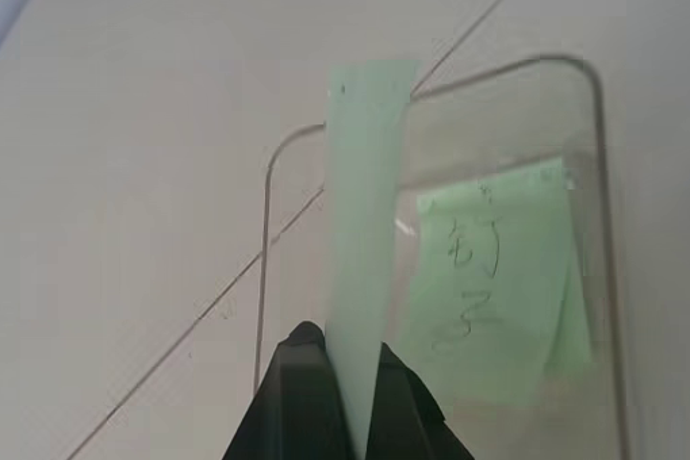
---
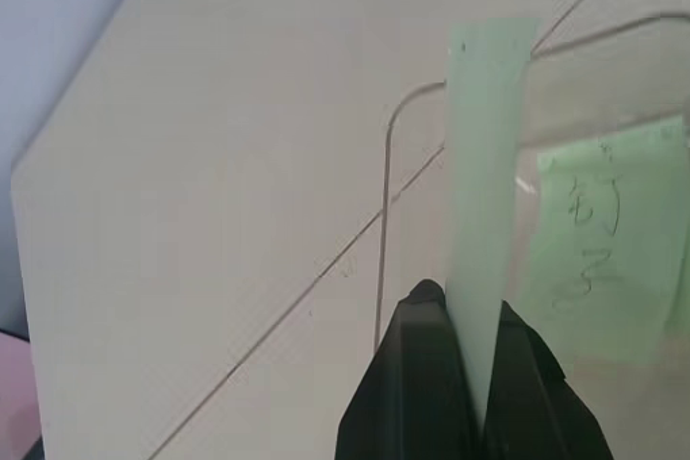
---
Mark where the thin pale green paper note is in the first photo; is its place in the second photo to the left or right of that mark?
right
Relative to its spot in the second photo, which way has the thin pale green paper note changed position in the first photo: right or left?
left
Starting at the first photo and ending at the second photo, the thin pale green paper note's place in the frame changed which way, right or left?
right
